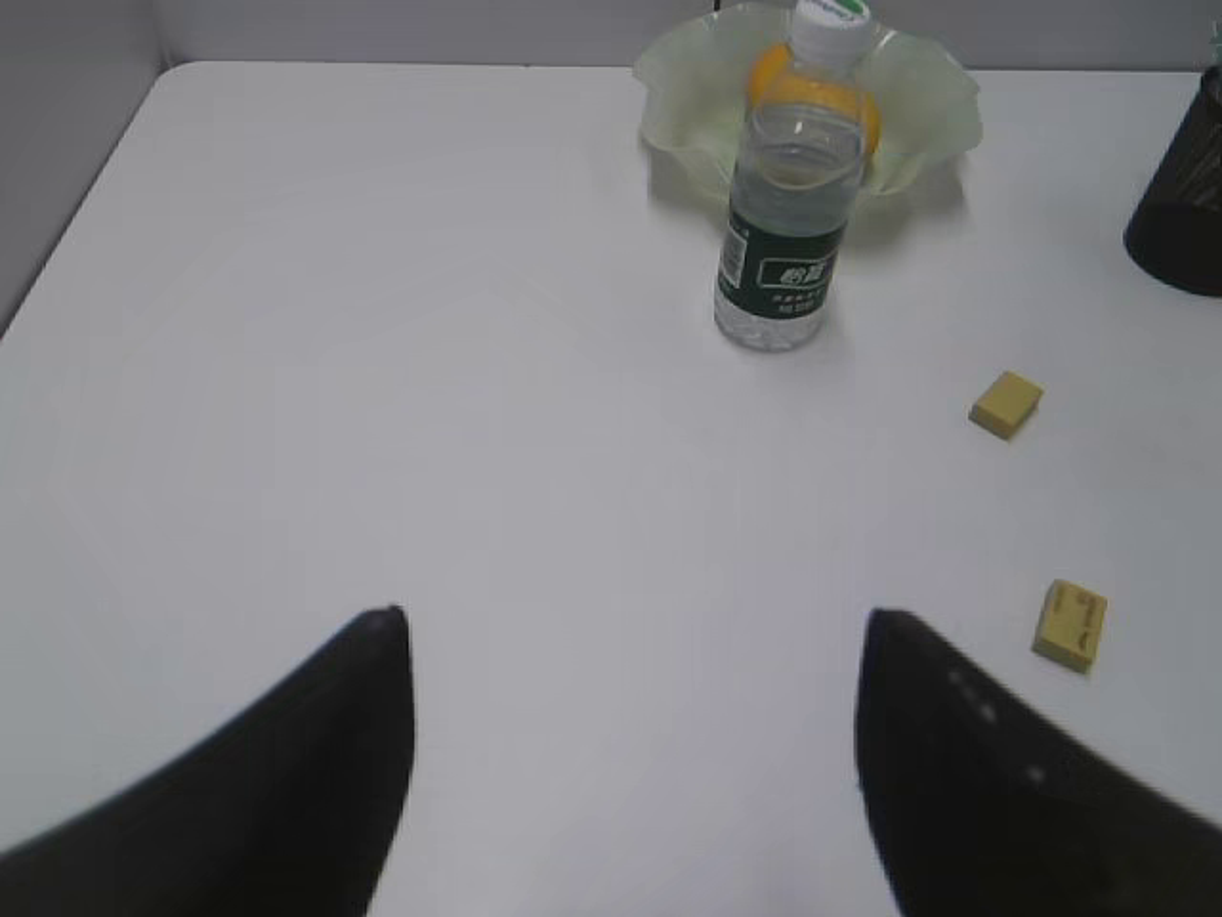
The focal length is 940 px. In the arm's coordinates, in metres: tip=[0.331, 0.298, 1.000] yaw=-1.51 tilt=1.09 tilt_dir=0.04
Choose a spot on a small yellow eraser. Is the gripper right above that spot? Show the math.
Small yellow eraser: at (1072, 621)
Going straight down, the gripper lands: below the picture
Error right in the picture ≈ 0.194 m
Error up in the picture ≈ 0.140 m
Picture right, in the arm's axes = (cos(yaw), sin(yaw)) = (cos(-1.51), sin(-1.51)) = (0.061, -0.998)
Picture up, in the arm's axes = (-sin(yaw), cos(yaw)) = (0.998, 0.061)
Move = error right · picture right + error up · picture up = 0.194 · (0.061, -0.998) + 0.140 · (0.998, 0.061) = (0.152, -0.185) m
Goal = tip + move = (0.331, 0.298) + (0.152, -0.185) = (0.483, 0.113) m
Distance to move = √(0.152² + (-0.185)²) = 0.239 m
Lined up (within 0.02 m)? 0.239 ≥ 0.02, so no
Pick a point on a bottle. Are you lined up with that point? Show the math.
Bottle: at (799, 167)
Going straight down, the gripper lands: below the picture
Error right in the picture ≈ 0.085 m
Error up in the picture ≈ 0.310 m
Picture right, in the arm's axes = (cos(yaw), sin(yaw)) = (cos(-1.51), sin(-1.51)) = (0.061, -0.998)
Picture up, in the arm's axes = (-sin(yaw), cos(yaw)) = (0.998, 0.061)
Move = error right · picture right + error up · picture up = 0.085 · (0.061, -0.998) + 0.310 · (0.998, 0.061) = (0.315, -0.066) m
Goal = tip + move = (0.331, 0.298) + (0.315, -0.066) = (0.646, 0.232) m
Distance to move = √(0.315² + (-0.066)²) = 0.322 m
Lined up (within 0.02 m)? 0.322 ≥ 0.02, so no
